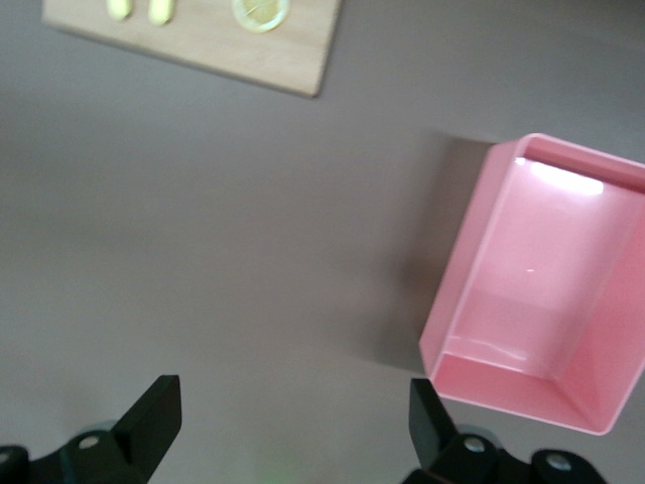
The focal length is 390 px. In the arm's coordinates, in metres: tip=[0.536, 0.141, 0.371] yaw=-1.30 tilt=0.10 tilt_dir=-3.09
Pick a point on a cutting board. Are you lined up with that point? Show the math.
Cutting board: at (285, 57)
Going straight down, the gripper lands at: (320, 227)
Error right in the image: about -0.038 m
Error up in the image: about 0.211 m
Image right, in the arm's axes = (cos(yaw), sin(yaw)) = (cos(-1.30), sin(-1.30)) = (0.267, -0.964)
Image up, in the arm's axes = (-sin(yaw), cos(yaw)) = (0.964, 0.267)
Move = error right * image right + error up * image up = -0.038 * (0.267, -0.964) + 0.211 * (0.964, 0.267) = (0.193, 0.093) m
Target = tip + move = (0.536, 0.141) + (0.193, 0.093) = (0.729, 0.234) m
Distance to move = sqrt(0.193^2 + 0.093^2) = 0.214 m
Lined up (within 0.02 m)? 0.214 >= 0.02, so no
